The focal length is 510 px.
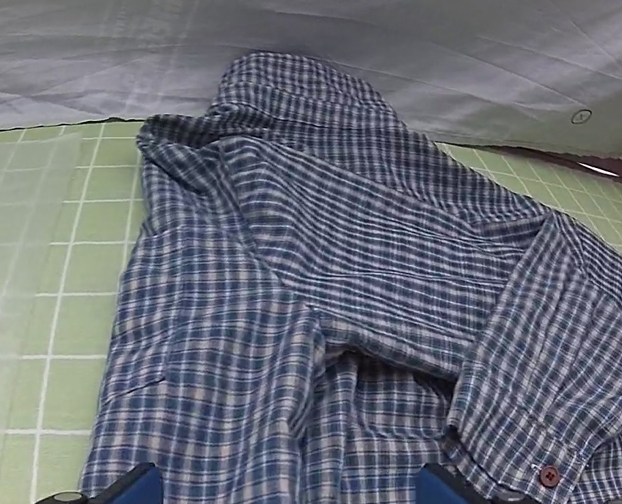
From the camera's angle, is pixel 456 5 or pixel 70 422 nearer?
pixel 70 422

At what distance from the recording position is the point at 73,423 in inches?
8.43

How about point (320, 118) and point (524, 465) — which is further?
point (320, 118)

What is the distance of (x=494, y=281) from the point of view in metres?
0.325

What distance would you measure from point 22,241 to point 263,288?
0.176 metres

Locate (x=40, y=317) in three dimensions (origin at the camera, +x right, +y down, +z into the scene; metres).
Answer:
(-0.155, 0.033, 0.257)

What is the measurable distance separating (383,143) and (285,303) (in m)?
0.222

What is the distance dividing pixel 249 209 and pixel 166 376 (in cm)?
12.8

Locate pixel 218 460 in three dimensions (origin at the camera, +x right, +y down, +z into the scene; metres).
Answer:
(-0.041, 0.091, 0.205)

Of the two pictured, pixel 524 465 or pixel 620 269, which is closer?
pixel 524 465

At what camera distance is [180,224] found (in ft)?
0.974

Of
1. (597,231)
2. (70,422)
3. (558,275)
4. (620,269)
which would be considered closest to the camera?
(70,422)

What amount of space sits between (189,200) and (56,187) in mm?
117

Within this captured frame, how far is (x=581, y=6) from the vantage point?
430 millimetres

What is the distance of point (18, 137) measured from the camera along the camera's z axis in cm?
39.9

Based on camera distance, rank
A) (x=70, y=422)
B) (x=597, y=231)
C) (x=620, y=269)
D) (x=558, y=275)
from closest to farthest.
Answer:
(x=70, y=422), (x=558, y=275), (x=620, y=269), (x=597, y=231)

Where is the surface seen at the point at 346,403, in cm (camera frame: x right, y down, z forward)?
(1.6, 6.8, 21.9)

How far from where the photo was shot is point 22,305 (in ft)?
0.859

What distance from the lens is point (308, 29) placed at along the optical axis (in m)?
0.453

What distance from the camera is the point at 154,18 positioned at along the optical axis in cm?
42.2

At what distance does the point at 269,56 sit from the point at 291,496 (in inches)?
15.23

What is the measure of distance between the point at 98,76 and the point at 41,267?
24.0cm

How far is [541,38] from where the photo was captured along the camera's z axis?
1.504ft
